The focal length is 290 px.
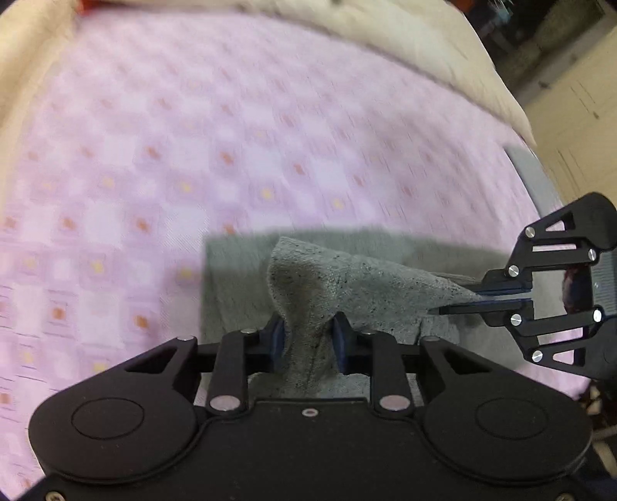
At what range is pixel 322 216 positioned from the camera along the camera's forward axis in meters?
0.294

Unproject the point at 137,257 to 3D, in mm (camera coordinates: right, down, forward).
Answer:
(-140, -3, 208)

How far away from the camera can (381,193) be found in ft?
1.145

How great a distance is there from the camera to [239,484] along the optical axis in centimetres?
4.0

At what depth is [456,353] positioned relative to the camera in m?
0.084

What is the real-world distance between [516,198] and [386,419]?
2.323ft

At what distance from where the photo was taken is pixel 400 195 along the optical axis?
362 mm

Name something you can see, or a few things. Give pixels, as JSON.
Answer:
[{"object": "grey pants", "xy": [358, 280]}]

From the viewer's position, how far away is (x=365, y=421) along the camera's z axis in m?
0.057

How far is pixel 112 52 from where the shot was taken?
0.263 metres

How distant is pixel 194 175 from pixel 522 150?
36.13 inches

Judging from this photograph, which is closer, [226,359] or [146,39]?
[226,359]

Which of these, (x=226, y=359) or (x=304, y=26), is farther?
(x=304, y=26)

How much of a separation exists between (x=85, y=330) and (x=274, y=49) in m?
0.483

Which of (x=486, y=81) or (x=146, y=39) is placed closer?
(x=146, y=39)

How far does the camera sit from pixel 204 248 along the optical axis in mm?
235

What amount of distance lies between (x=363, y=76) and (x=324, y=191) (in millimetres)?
323

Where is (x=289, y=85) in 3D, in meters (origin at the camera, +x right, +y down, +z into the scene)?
(-0.027, -0.254, 0.363)
